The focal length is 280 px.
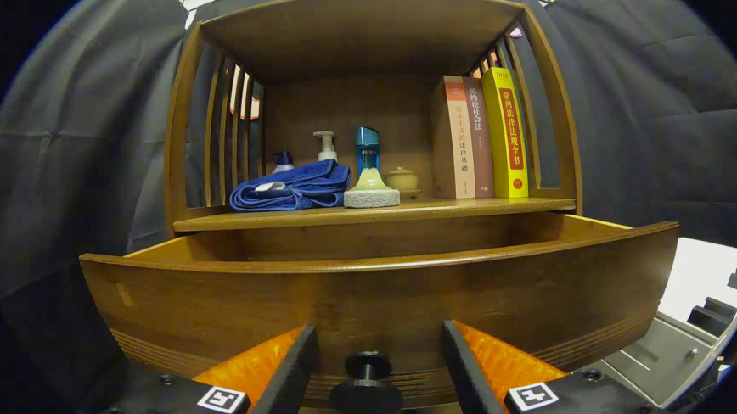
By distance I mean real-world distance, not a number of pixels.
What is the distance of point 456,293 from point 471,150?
0.421 meters

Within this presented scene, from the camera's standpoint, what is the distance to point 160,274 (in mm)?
154

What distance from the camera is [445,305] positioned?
0.150 m

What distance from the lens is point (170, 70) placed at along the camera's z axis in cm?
89.5

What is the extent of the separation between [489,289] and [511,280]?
0.016 metres

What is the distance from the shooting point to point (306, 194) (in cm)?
42.9

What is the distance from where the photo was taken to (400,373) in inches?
6.00

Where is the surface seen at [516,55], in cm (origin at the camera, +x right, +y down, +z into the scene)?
(28.7, -34.9, 41.1)

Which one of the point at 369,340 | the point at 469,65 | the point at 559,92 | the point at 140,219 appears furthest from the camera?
the point at 140,219

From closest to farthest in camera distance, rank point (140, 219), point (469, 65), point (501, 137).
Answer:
point (501, 137), point (469, 65), point (140, 219)

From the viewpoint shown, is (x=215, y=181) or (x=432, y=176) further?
(x=432, y=176)

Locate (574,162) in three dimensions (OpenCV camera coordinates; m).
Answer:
(0.285, -0.076, 0.305)

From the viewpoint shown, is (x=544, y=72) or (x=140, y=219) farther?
(x=140, y=219)

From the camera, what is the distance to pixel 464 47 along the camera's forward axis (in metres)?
0.515

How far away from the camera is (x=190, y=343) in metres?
0.157

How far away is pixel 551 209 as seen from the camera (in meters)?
0.334

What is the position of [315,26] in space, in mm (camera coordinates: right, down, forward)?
(-106, -404, 423)

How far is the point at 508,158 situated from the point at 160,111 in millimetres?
1277

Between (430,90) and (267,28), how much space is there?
45.9 centimetres

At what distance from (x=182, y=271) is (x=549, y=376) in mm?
215

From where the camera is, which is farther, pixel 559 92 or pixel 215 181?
pixel 215 181

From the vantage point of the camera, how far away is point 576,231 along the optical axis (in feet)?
0.896

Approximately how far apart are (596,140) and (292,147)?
1.388 m
